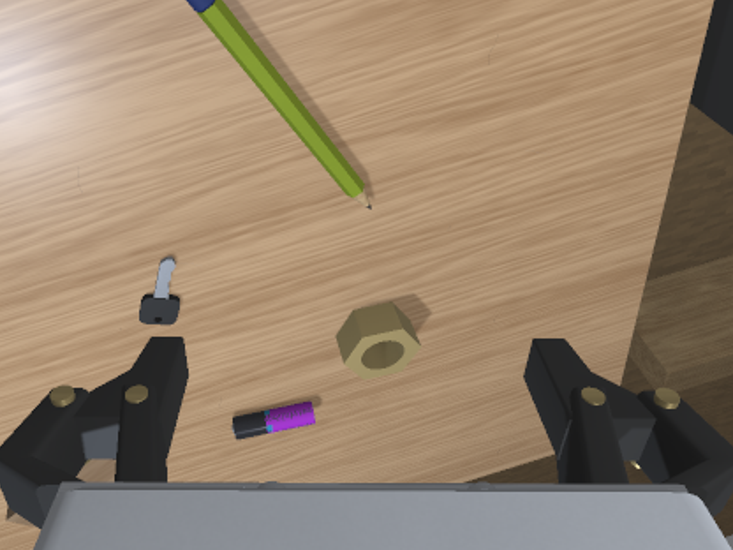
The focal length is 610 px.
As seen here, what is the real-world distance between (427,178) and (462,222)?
1.50 inches

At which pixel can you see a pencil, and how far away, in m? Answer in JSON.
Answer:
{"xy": [266, 78], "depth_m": 0.221}

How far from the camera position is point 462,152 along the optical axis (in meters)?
0.282

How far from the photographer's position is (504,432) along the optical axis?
48.5 cm

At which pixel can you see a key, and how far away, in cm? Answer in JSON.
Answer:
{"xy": [161, 300], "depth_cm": 29.0}

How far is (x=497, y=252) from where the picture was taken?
0.336m

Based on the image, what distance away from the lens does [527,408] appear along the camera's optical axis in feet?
1.531

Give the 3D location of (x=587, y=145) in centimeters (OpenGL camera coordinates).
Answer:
(10.5, 6.2, -29.9)

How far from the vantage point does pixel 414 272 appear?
330 mm

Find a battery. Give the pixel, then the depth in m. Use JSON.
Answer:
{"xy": [273, 420], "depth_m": 0.373}

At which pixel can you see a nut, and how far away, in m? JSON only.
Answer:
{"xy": [372, 330], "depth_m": 0.327}

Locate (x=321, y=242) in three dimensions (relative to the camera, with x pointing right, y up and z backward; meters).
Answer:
(-0.022, 0.016, -0.297)

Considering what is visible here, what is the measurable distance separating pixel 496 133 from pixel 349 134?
0.069 metres

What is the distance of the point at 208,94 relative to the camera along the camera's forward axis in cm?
22.8

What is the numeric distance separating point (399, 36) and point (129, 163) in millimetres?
118

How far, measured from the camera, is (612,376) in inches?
18.31

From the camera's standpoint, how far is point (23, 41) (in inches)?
7.74
